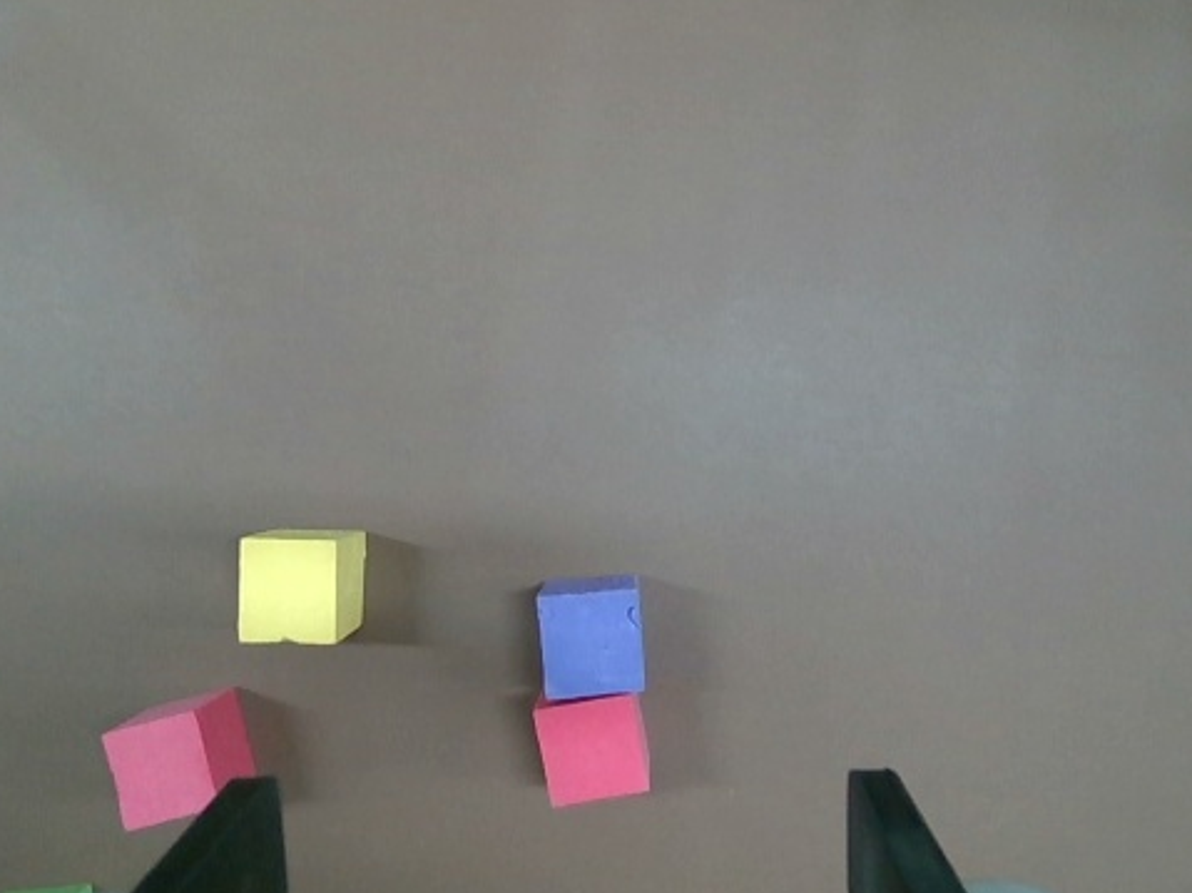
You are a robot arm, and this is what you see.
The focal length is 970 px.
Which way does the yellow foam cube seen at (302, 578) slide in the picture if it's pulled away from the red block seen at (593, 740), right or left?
left
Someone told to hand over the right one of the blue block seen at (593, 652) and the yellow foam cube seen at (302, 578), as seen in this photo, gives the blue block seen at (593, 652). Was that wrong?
no
